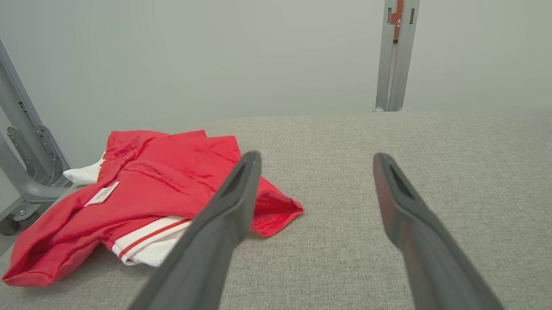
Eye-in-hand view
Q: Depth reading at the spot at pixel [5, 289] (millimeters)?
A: 250
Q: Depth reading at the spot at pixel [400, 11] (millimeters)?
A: 616
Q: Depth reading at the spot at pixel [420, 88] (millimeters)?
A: 704
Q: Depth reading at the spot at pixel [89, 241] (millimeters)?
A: 233
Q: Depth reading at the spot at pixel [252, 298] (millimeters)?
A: 210
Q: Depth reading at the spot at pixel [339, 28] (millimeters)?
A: 654
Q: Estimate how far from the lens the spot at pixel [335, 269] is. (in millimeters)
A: 219
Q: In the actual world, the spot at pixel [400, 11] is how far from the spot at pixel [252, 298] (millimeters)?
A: 679
